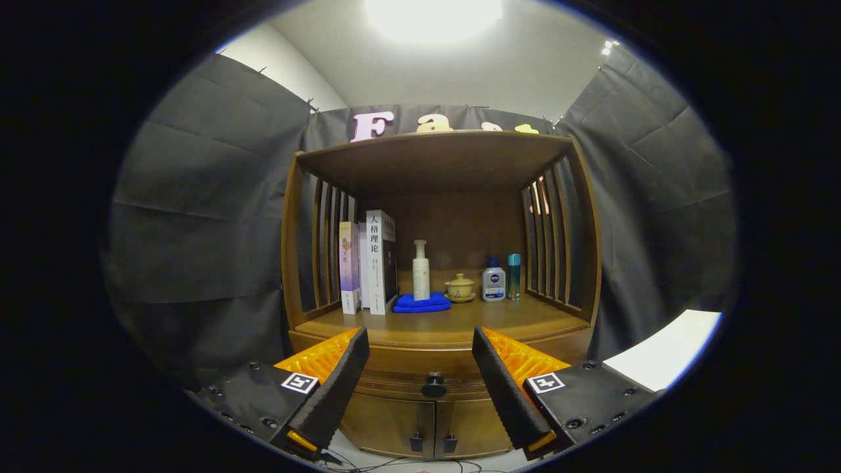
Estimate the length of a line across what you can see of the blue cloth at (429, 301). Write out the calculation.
Real size ~ 12.4 cm
Opposite edges: (395, 304), (449, 300)
Apparent size = sqrt((449 - 395)**2 + (304 - 300)**2) = 54 px
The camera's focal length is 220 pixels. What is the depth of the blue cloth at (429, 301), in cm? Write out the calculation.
Depth = focal length * real size / apparent size = 220 * 12.4 / 54 = 50.5 cm
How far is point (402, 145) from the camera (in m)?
0.351
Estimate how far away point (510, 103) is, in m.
2.026
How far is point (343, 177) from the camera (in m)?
0.475
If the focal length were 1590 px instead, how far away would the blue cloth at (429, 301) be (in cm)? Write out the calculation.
Depth = focal length * real size / apparent size = 1590 * 12.4 / 54 = 365.1 cm
